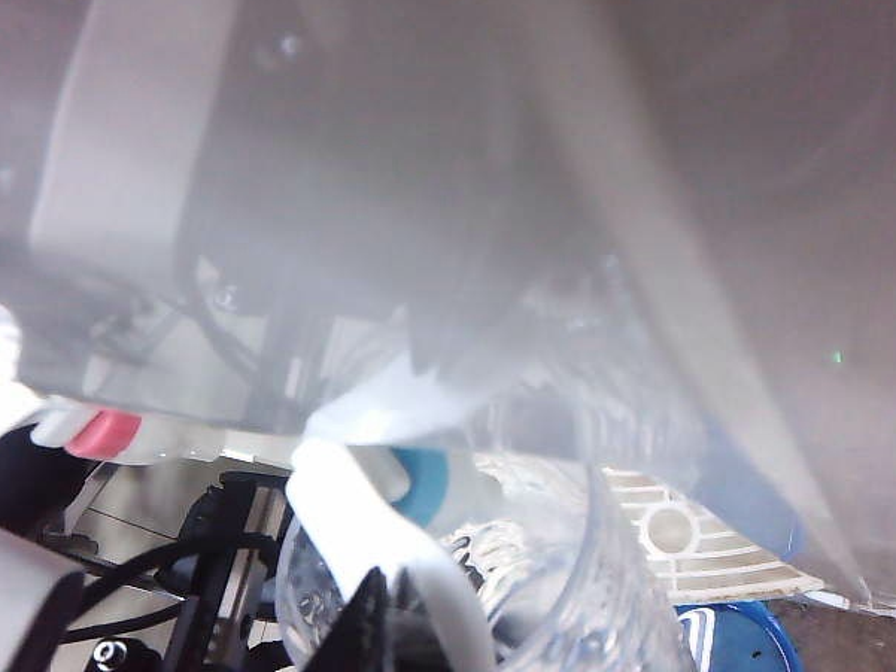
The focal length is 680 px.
Q: What lateral offset do the fingertips have to make up to be aligned with the red-banded tap at (100, 434) (cm)? Roughly is fine. Digits only. Positive means left.
A: 9
Q: remaining TCP advance to the red-banded tap at (100, 434) (cm)? Roughly is fine. Digits only.
A: 8
